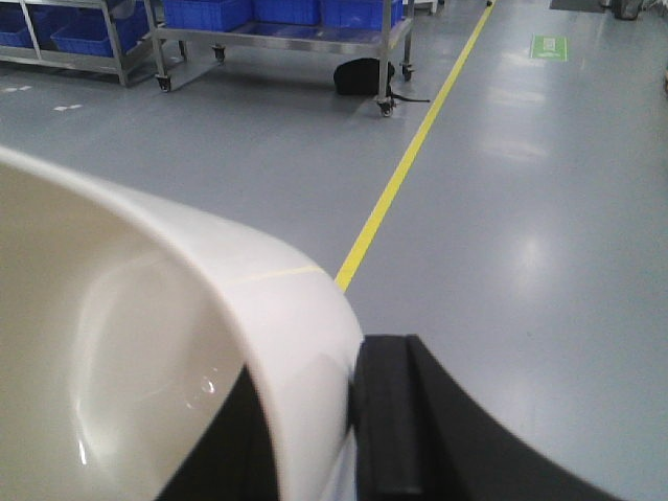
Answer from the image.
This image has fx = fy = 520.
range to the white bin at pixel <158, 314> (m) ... 0.19
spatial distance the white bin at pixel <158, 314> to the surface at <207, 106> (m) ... 2.96
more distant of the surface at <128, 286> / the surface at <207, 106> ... surface at <207, 106>
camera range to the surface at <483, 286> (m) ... 1.67
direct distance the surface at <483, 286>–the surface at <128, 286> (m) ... 1.58
